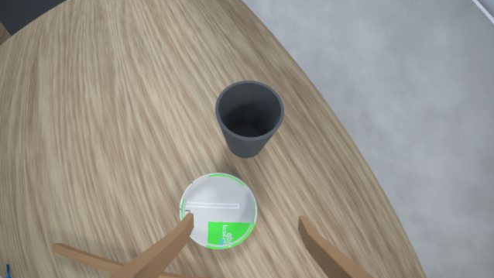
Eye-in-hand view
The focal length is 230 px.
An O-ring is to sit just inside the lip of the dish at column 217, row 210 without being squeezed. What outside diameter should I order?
8 cm
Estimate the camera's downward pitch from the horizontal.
67 deg
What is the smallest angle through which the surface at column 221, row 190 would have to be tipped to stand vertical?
90 deg
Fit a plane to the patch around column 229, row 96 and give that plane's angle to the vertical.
7 deg
